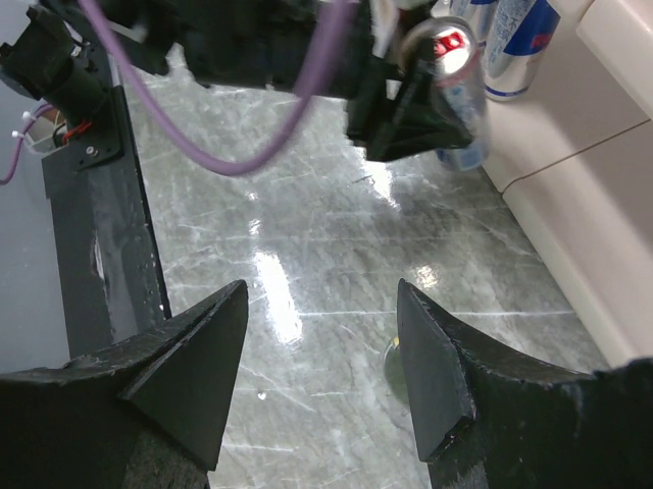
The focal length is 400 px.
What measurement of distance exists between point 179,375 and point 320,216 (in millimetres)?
353

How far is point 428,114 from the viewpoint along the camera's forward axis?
0.855ft

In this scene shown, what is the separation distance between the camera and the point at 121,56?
241 millimetres

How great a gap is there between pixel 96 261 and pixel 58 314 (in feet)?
0.236

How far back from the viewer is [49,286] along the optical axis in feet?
1.539

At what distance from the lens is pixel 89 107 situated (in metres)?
0.518

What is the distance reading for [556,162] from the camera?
379 millimetres

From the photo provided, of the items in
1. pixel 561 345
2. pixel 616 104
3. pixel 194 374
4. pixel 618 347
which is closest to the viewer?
pixel 194 374

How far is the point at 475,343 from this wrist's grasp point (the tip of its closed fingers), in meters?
0.072

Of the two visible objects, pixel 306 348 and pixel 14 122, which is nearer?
pixel 306 348

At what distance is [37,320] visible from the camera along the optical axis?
459 mm

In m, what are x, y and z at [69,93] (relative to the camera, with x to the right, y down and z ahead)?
(-0.325, -0.184, 0.489)

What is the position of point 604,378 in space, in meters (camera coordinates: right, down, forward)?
(0.026, 0.013, 0.038)

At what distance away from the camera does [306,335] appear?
15.66 inches

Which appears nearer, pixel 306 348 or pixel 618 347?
pixel 618 347

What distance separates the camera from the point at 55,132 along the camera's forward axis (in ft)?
1.755

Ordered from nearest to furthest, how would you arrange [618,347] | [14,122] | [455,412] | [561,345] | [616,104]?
[455,412]
[618,347]
[561,345]
[616,104]
[14,122]

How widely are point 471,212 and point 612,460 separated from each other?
0.387 meters

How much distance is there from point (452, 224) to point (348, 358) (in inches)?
6.60

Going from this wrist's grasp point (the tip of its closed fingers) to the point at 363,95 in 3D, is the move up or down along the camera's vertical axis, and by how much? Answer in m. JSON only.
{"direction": "up", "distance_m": 0.110}

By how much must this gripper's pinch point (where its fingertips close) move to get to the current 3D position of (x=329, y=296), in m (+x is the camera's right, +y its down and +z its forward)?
(0.000, 0.037, 0.256)

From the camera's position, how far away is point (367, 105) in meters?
0.257

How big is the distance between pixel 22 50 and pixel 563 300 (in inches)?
23.17

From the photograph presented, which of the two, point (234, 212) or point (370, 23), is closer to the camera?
point (370, 23)

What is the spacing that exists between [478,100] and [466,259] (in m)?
0.163

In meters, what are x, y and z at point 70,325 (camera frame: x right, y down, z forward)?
(-0.297, 0.094, 0.448)

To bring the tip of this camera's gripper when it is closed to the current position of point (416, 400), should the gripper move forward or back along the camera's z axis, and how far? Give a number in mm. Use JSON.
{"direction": "back", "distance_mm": 38}
